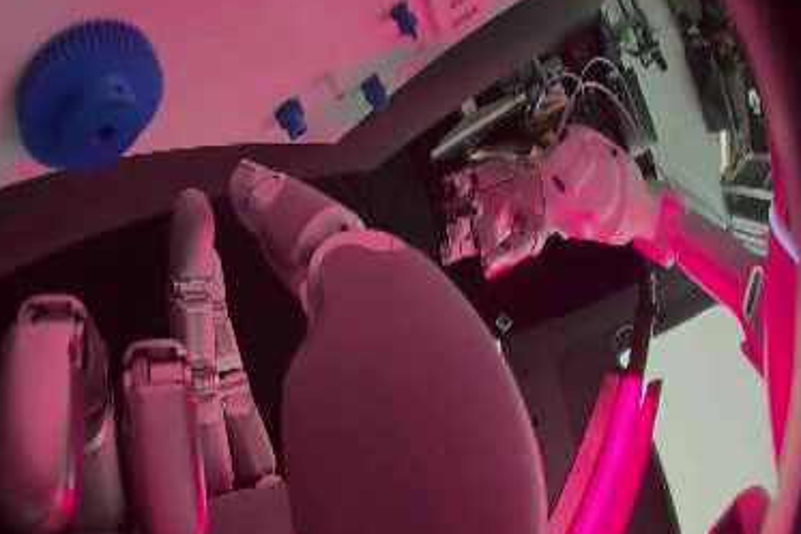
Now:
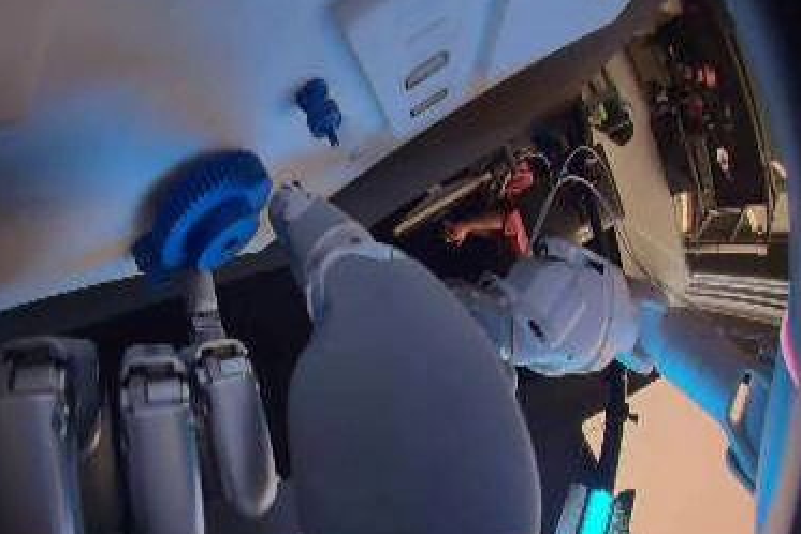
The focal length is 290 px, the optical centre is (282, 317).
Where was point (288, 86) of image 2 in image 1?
[385, 7]
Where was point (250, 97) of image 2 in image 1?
[371, 10]
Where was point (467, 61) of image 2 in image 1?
out of view
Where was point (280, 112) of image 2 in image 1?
[381, 21]
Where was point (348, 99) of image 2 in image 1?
[417, 15]
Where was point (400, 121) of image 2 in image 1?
[447, 30]
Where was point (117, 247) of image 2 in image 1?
[269, 107]
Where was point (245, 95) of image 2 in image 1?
[370, 9]
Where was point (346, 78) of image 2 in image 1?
[418, 2]
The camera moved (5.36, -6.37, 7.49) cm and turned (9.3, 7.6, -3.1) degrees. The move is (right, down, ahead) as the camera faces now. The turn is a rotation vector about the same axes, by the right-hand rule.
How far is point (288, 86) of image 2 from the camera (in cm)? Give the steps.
Same point in image 1: (385, 7)
Lens distortion: too large to triangulate
Depth by eye ≈ 9.2 cm
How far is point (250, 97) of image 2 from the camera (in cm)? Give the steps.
Same point in image 1: (371, 10)
Lens distortion: too large to triangulate
Depth by eye ≈ 8.8 cm
